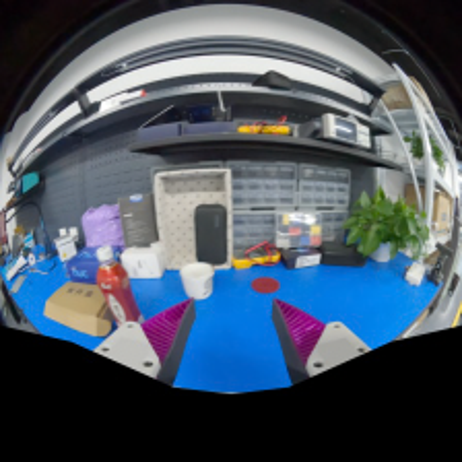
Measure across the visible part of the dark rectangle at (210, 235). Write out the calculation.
Physical size ≈ 9.9 cm
Edge pixels: (196, 235), (225, 235)
Apparent size = 225 − 196 = 29 px
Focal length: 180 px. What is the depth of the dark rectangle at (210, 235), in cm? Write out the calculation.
Depth = focal length × physical size ÷ apparent size = 180 × 9.9 ÷ 29 = 61.4 cm
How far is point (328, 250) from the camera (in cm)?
61.2
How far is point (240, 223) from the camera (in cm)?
71.1
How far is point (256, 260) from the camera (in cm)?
64.6
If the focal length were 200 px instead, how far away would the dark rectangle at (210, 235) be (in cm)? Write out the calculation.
Depth = focal length × physical size ÷ apparent size = 200 × 9.9 ÷ 29 = 68.3 cm
